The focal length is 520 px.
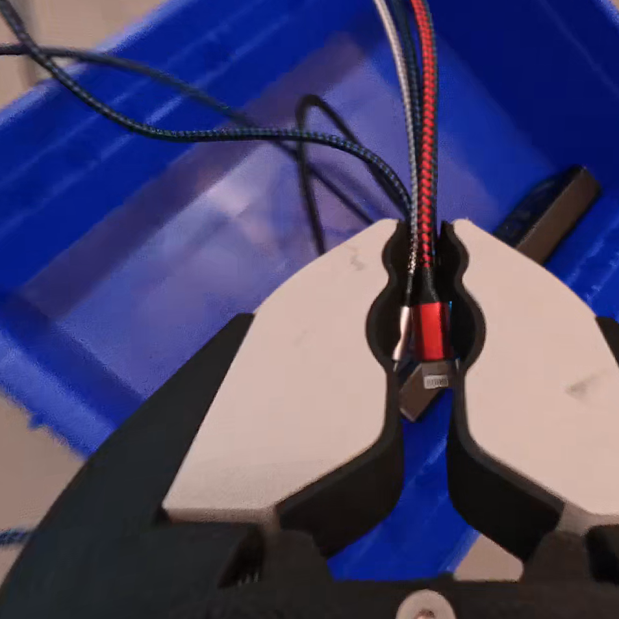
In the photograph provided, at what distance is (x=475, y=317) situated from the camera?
3.59 inches

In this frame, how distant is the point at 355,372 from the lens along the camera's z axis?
8.5 centimetres

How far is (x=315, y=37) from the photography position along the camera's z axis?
10.97 inches

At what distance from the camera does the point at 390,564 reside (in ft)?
0.687

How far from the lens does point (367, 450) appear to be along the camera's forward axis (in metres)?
0.073

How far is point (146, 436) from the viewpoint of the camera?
82mm

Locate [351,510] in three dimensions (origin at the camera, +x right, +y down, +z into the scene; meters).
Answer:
(0.007, 0.027, 0.074)

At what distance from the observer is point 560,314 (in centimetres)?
8.8

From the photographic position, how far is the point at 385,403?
0.258 feet

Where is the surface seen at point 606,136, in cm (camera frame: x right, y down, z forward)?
(16.9, -9.8, 25.9)

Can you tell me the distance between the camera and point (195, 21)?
200 mm
